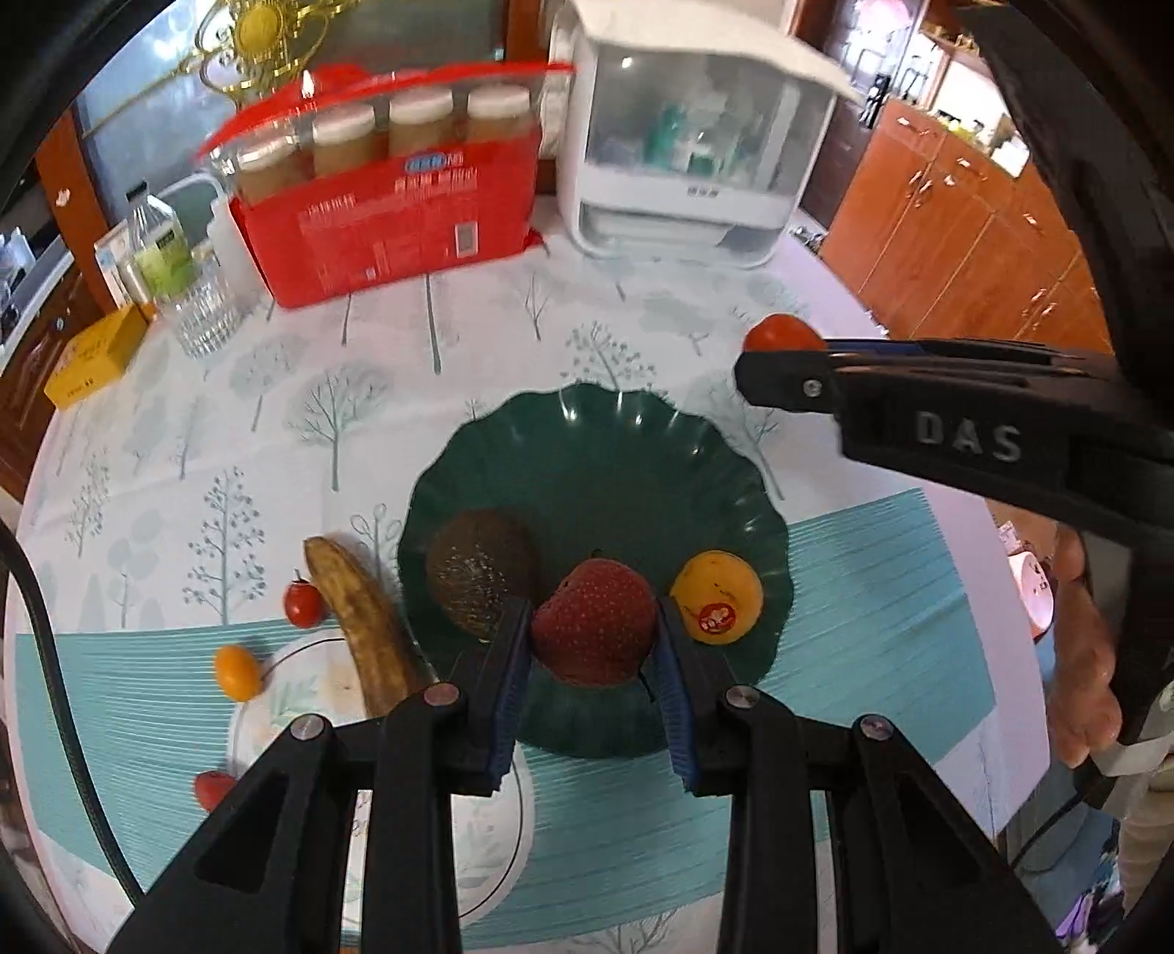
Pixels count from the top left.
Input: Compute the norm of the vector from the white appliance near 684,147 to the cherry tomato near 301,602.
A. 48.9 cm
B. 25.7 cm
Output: A. 48.9 cm
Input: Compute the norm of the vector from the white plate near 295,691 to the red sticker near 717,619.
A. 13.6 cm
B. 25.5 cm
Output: B. 25.5 cm
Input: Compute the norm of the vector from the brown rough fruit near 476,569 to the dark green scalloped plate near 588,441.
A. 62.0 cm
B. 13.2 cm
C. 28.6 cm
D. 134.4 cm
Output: B. 13.2 cm
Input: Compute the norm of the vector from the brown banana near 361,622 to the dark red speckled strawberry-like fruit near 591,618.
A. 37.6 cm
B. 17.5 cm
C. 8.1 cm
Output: B. 17.5 cm
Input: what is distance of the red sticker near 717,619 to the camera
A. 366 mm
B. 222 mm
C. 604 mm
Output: B. 222 mm
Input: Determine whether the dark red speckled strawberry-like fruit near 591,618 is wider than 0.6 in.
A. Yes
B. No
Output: A. Yes
